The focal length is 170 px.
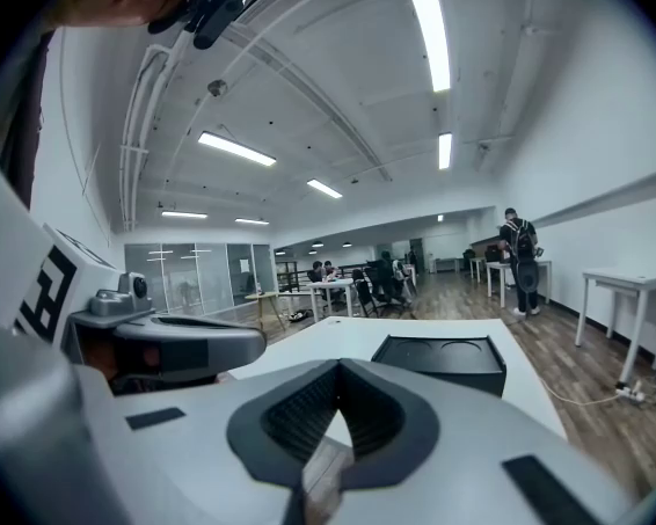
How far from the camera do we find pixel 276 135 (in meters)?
2.715

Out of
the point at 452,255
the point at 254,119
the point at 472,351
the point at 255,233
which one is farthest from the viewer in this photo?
the point at 255,233

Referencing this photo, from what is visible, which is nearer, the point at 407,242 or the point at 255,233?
the point at 407,242

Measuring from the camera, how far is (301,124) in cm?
254.8

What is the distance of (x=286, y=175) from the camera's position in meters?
4.127

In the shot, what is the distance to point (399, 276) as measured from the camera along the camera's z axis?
292.0cm

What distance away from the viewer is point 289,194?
5.146 meters

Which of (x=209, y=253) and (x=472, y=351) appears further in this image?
(x=209, y=253)

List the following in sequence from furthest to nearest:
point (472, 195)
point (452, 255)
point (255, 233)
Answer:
point (255, 233) → point (452, 255) → point (472, 195)

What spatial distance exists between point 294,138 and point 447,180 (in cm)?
365.5

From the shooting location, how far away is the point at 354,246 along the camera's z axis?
527.0 centimetres

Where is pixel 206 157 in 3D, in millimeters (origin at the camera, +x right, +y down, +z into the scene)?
(-2420, -2109, 2879)

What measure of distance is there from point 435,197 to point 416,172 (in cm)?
81.9

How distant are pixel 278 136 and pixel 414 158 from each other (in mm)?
2871

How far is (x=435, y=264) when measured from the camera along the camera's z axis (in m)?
4.894

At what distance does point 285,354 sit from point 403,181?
4876 mm

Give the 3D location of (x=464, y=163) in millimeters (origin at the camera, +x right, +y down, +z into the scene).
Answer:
(3095, -2349, 3121)

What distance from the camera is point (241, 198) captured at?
5042 millimetres

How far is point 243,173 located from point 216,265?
279.7 centimetres

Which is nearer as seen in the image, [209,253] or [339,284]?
[339,284]

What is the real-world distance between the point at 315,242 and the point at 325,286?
113.88 inches

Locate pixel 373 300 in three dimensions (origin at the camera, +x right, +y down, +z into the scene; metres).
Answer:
(0.813, 0.681, 3.005)

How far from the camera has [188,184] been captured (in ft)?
11.838
